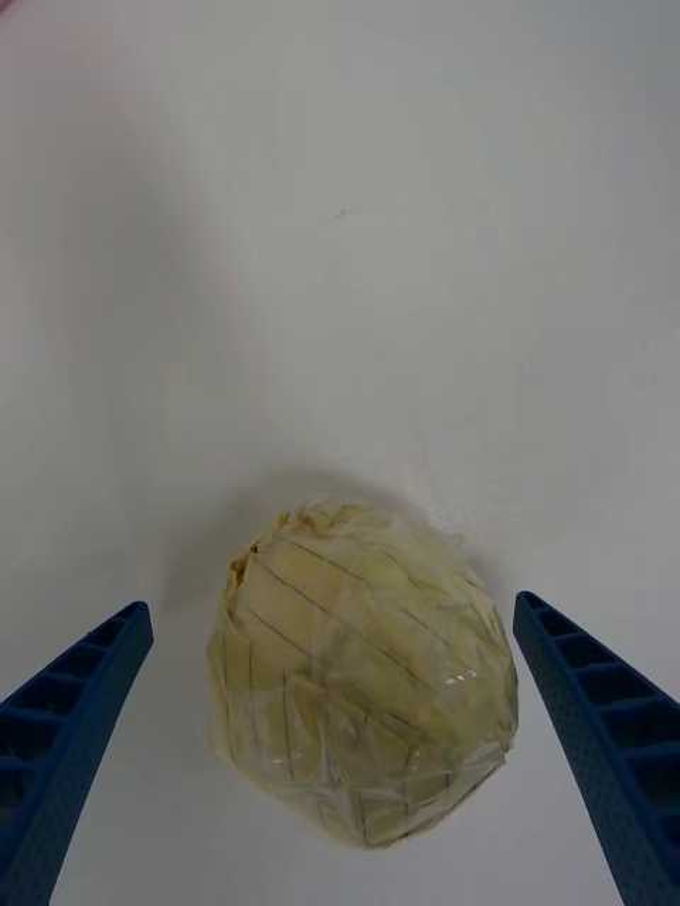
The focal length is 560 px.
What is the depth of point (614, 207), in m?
0.17
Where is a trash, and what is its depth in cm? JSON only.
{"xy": [360, 673], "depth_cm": 9.3}
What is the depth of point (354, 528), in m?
0.11
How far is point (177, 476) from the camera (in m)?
0.15
